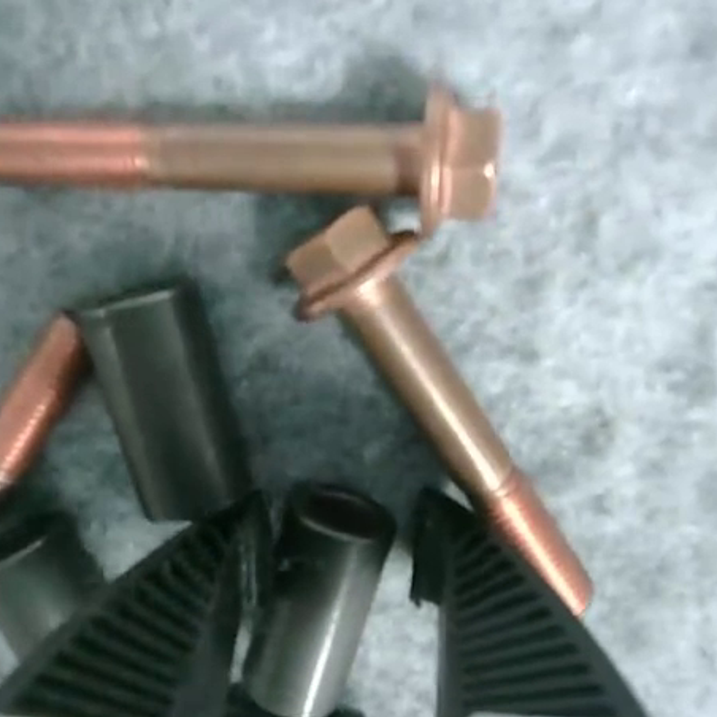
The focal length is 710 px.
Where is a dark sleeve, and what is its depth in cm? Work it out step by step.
Pixel: (321, 613)
Opposite edges: (266, 587), (366, 620)
Span in pixels = √((366 - 266)² + (620 - 587)²) = 105 px
True span ≈ 1.9 cm
Depth = focal length · true span / span in pixels = 710 · 1.9 / 105 = 12.8 cm
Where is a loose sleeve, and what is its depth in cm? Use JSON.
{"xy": [161, 402], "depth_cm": 11.8}
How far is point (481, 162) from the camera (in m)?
0.101
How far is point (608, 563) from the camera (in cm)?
13.6
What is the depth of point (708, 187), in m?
0.111
